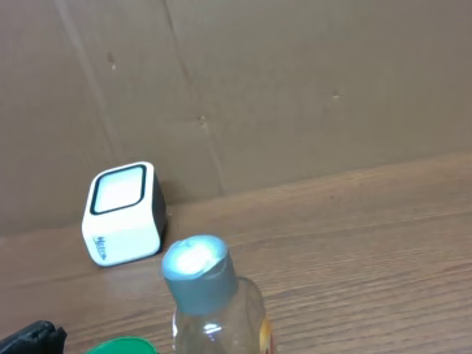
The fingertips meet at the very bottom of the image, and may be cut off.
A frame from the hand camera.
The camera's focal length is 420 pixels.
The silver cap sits 10 cm from the gripper's fingertips.
